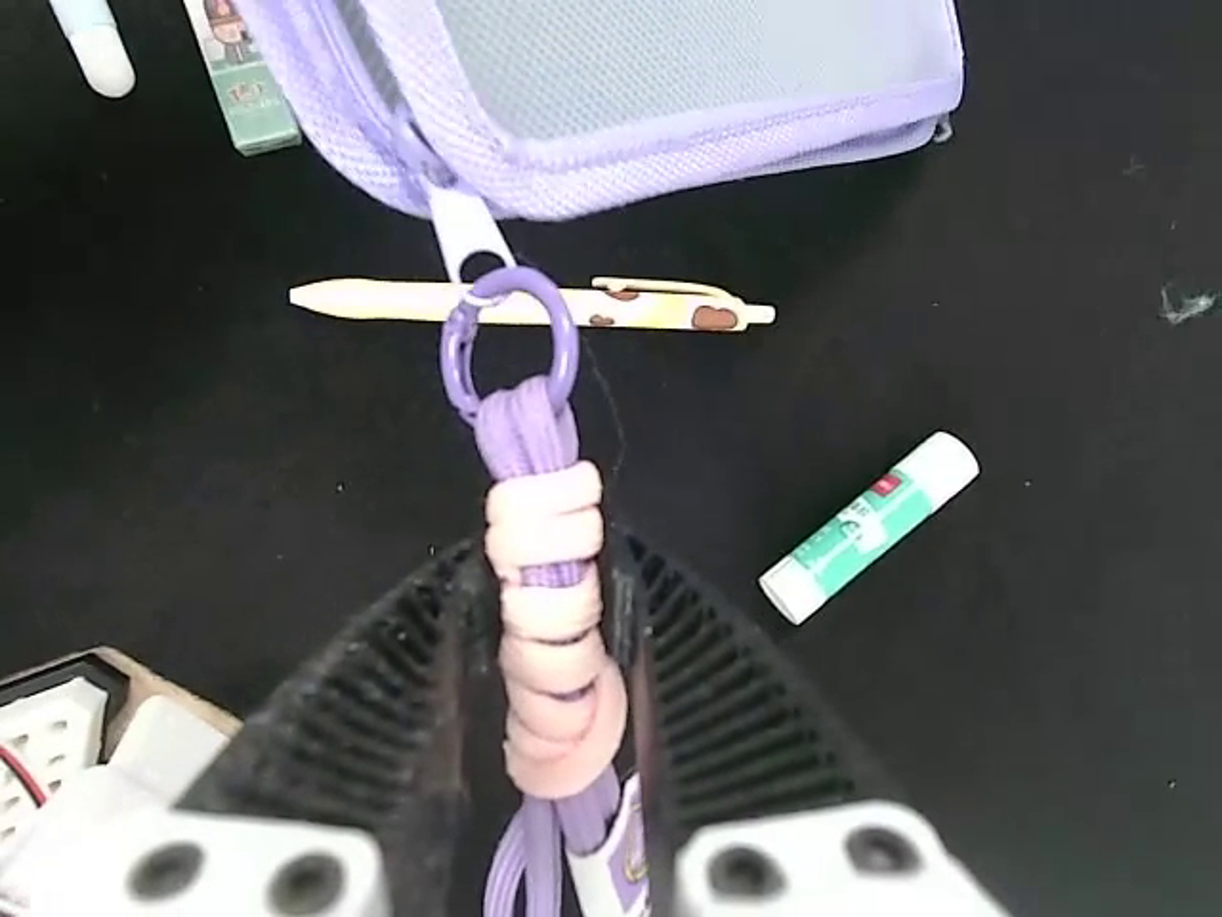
the glue stick max extent: 9.0 cm
the glue stick width across: 2.1 cm
